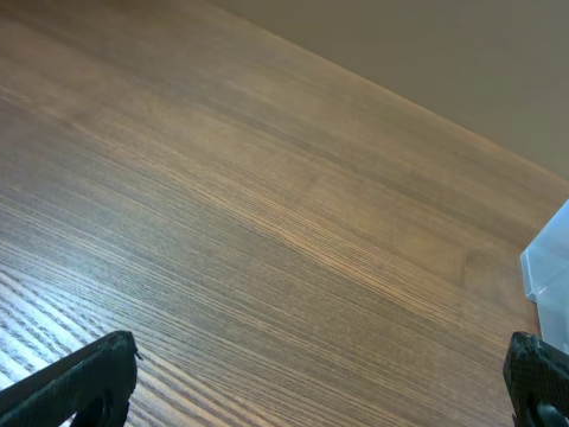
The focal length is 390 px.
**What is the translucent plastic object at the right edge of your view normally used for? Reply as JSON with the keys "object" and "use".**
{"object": "translucent plastic container", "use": "holding or storing things"}

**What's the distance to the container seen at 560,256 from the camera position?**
30.9 centimetres

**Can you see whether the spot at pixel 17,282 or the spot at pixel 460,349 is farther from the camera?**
the spot at pixel 460,349

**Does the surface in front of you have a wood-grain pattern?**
Yes, the surface has a brown wood-grain pattern.

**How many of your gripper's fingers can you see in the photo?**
Two of my gripper's fingers are visible.

